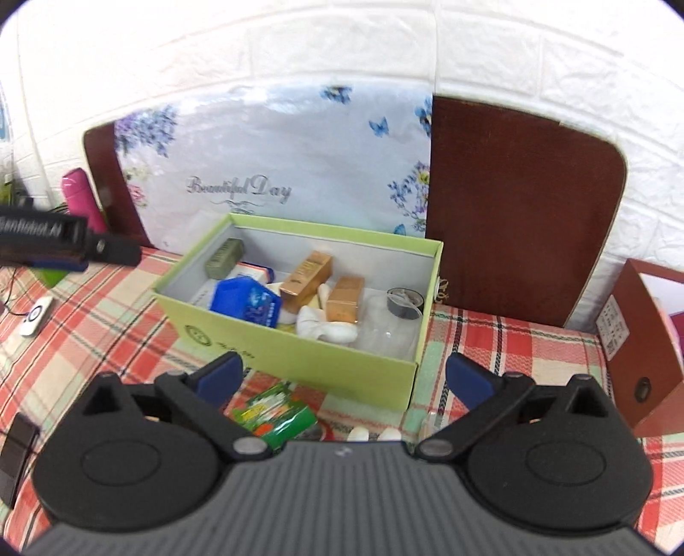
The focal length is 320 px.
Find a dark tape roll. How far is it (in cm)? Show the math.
Position in the image: (404, 303)
Edges: (402, 319), (406, 288)
Size in pixels = √((406 − 402)² + (319 − 288)²) = 31 px
True size ≈ 3.7 cm
Distance = focal length × true size / size in pixels = 320 × 3.7 / 31 = 38.2 cm
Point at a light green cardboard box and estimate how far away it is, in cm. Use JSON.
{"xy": [299, 359], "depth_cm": 26.5}
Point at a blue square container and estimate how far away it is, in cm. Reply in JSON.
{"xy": [248, 302], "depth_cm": 29.1}
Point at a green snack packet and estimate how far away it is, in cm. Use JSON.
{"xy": [276, 417], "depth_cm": 24.2}
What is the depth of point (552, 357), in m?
0.295
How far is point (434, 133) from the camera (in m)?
0.265
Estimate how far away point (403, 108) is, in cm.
25.9
